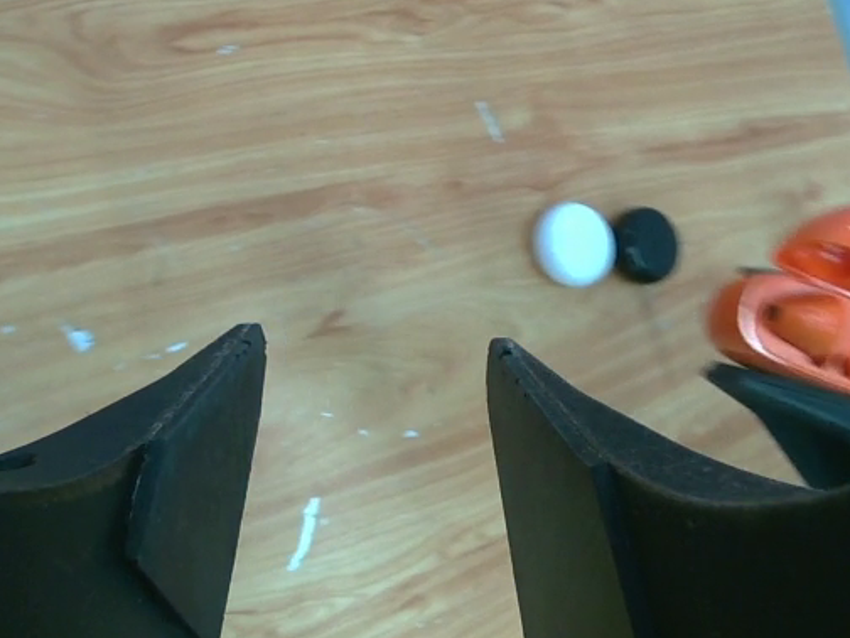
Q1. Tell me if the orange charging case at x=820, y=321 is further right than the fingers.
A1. yes

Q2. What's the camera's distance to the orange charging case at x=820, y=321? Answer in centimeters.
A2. approximately 14.6 cm

